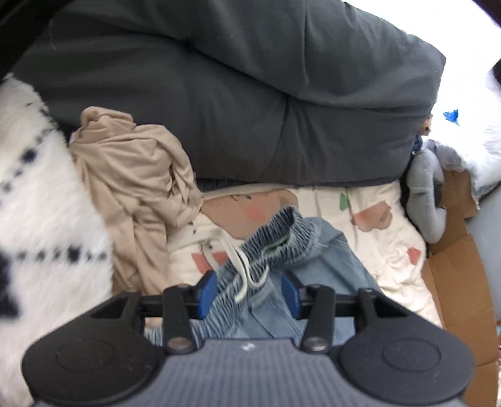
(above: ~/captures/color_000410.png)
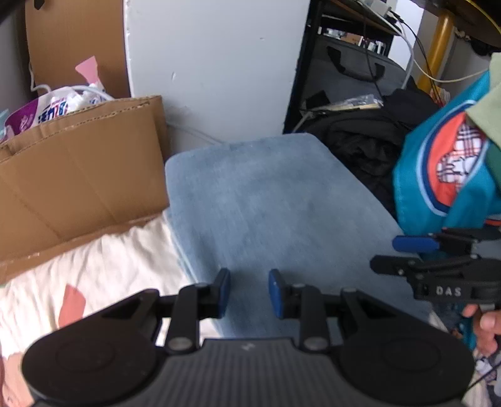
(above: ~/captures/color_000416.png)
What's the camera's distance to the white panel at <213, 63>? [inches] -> 10.1 inches
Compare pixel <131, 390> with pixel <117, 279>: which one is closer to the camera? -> Pixel <131, 390>
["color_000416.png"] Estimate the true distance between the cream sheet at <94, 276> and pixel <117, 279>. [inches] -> 1.7 inches
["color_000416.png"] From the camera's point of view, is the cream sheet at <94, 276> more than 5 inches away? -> Yes
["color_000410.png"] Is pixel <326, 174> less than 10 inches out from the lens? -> No
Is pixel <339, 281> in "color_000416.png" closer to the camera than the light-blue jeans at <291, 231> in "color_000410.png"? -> Yes
